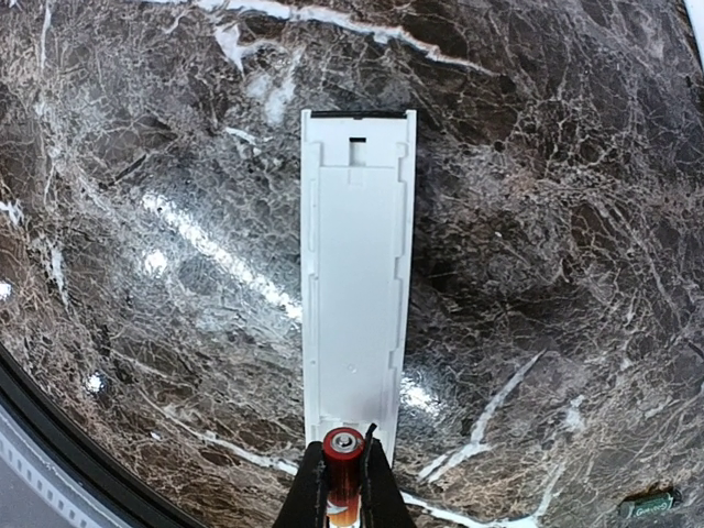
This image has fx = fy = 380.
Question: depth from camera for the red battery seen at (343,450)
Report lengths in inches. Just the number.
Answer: 3.4

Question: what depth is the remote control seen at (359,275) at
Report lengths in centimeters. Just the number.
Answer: 9.8

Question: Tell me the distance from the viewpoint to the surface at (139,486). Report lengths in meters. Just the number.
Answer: 0.163

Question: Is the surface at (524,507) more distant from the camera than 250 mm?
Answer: no

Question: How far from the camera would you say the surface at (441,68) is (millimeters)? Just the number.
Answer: 104

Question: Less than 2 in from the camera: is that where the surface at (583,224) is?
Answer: no

